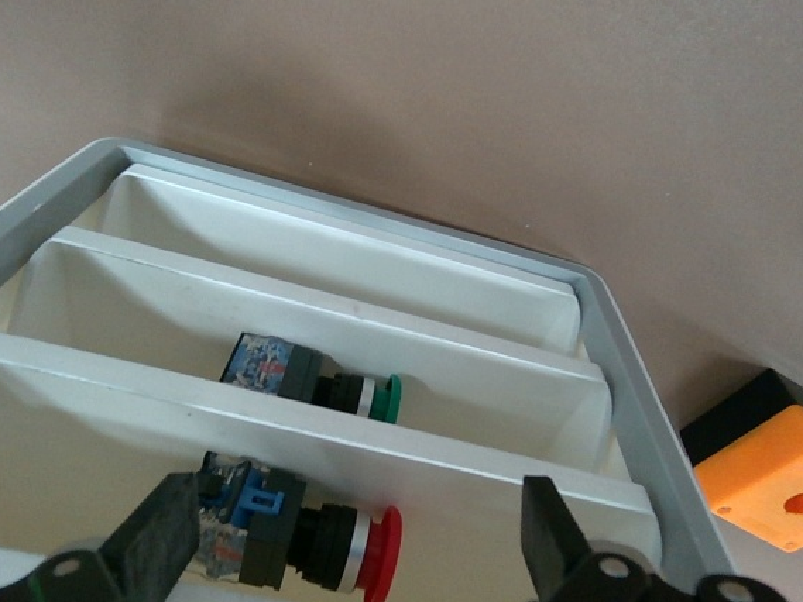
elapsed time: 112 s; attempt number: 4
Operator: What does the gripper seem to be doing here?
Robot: It seems to be picking up or placing push-button switches in a slotted tray.
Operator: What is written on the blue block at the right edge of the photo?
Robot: The block at the right edge is orange and black, not blue, and no writing is visible on it.
Operator: How far is the red-capped button @ (308, 536) displaced sideways from the gripper fingers?
Robot: Left: 0.8 inches.
Operator: What's the camera's distance to the point @ (364, 363)?
Robot: Approximately 10.1 inches.
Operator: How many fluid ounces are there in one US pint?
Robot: 16 fluid ounces
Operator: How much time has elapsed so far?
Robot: 112 seconds
Operator: Forward distance along the gripper's pointing direction, fingertips to the red-capped button @ (308, 536)?
Robot: Approximately 1.2 inches.
Operator: How far is the green-capped button @ (321, 378) from my fingertips?
Robot: Approximately 3.6 inches.
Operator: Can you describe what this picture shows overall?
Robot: A pale tray with a grey rim and several long slots sits on a brownish surface, with two push-button switches lying in separate slots. Black gripper fingers reach in from the bottom edge. An orange and black object is partly visible on the right.
